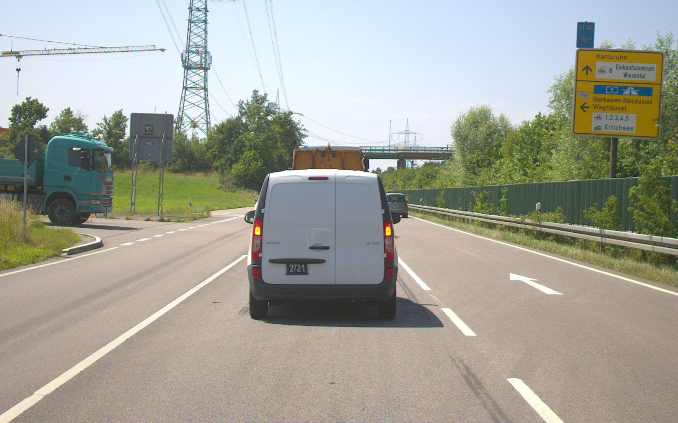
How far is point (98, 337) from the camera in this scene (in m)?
12.5

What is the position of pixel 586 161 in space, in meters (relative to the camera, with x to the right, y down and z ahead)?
(9.02, -1.63, 43.63)

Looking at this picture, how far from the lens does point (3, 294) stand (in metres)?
17.3

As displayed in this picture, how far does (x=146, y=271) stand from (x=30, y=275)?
90.2 inches

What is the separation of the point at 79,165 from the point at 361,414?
38711 millimetres

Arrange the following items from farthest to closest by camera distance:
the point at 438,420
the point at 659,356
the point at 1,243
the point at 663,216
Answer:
the point at 1,243 > the point at 663,216 > the point at 659,356 > the point at 438,420

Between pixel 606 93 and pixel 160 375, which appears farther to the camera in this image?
pixel 606 93

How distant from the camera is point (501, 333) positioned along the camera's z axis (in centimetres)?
1328

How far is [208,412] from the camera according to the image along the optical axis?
833 cm

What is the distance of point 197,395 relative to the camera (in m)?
9.02

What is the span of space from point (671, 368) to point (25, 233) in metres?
20.1

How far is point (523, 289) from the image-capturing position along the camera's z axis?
19.1m

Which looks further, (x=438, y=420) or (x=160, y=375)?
(x=160, y=375)

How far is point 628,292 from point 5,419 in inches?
511

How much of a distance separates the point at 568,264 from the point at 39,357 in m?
17.2

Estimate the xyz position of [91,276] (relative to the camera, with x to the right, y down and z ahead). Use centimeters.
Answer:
(-430, 120, 2125)

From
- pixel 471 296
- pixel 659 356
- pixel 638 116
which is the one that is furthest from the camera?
pixel 638 116

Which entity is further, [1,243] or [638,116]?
[638,116]

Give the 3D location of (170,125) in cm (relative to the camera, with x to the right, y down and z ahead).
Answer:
(-895, -437, 6487)

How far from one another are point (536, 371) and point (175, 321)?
203 inches

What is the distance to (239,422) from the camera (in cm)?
792

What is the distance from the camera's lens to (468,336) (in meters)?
12.7

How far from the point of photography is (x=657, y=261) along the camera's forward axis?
25617mm
